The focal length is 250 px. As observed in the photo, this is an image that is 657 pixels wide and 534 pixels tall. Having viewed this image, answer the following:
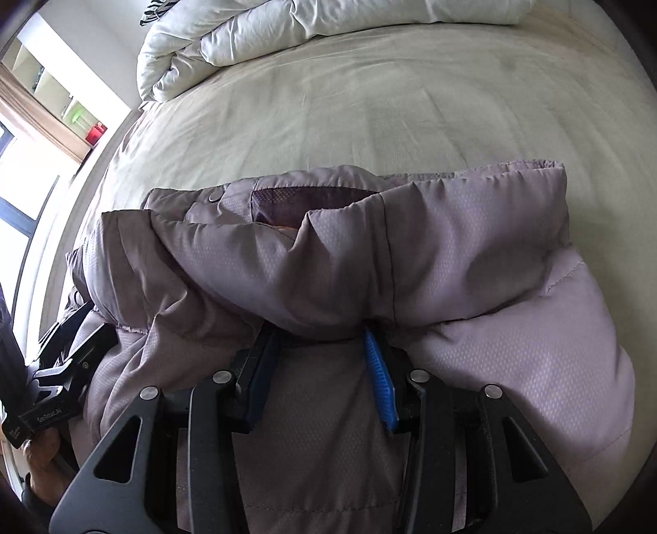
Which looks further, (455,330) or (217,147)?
(217,147)

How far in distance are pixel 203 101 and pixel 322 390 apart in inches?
18.39

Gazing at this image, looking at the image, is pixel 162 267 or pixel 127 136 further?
pixel 127 136

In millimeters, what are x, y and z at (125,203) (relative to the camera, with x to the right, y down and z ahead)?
(-307, -94, 301)

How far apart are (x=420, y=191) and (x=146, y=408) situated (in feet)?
0.447

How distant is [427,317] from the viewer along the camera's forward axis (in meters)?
0.108

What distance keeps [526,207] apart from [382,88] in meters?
0.193

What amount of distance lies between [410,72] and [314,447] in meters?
0.325

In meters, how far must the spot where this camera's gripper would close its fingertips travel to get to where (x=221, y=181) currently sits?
0.177

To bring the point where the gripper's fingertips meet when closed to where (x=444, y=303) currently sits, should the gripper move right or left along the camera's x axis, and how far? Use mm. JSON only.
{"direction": "right", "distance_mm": 54}

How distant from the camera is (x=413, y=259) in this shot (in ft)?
0.349

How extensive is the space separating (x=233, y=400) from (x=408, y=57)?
35.9 cm

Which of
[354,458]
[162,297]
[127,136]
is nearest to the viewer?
[354,458]

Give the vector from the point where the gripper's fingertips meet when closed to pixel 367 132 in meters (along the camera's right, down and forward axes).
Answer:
(0.037, -0.143, 0.055)

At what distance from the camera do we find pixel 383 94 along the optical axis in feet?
0.655

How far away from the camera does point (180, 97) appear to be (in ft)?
1.458

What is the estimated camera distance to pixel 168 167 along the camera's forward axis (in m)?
0.284

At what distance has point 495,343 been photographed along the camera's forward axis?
0.293ft

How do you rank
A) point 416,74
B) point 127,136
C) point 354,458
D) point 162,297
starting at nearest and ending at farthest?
1. point 354,458
2. point 162,297
3. point 416,74
4. point 127,136

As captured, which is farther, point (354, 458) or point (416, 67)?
point (416, 67)

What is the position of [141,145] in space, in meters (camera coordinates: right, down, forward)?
(-0.382, -0.253, 0.395)

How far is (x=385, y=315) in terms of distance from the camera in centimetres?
11.3

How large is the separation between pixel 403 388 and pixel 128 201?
16.41 inches

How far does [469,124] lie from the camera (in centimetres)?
15.5

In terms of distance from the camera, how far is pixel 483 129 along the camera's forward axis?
0.489 feet

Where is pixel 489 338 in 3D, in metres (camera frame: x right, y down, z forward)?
(0.076, 0.034, 0.092)

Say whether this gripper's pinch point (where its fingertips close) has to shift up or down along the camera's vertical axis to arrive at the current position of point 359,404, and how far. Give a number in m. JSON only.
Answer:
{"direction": "down", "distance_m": 0.026}
